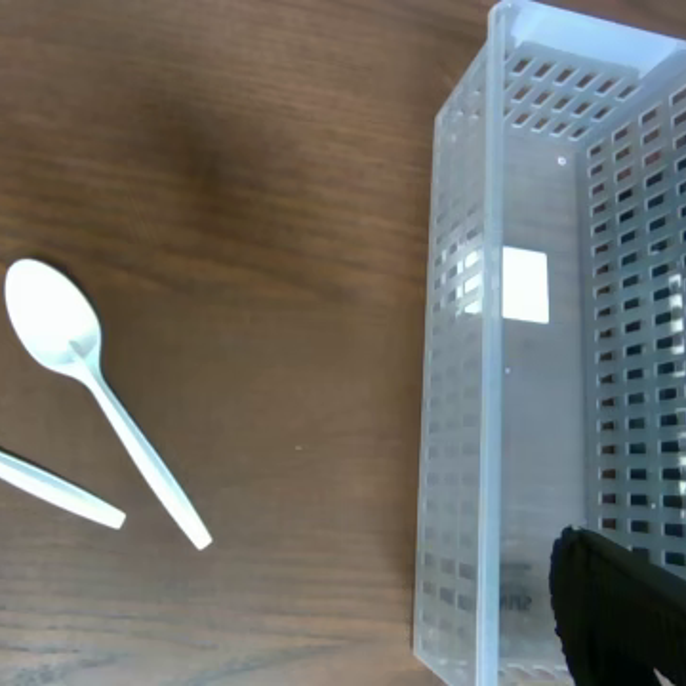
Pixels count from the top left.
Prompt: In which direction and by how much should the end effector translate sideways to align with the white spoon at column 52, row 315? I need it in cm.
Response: left 10.3

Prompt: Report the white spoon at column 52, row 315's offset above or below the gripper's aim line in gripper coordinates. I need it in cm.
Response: down 5.3

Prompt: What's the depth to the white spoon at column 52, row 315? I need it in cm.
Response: 31.4

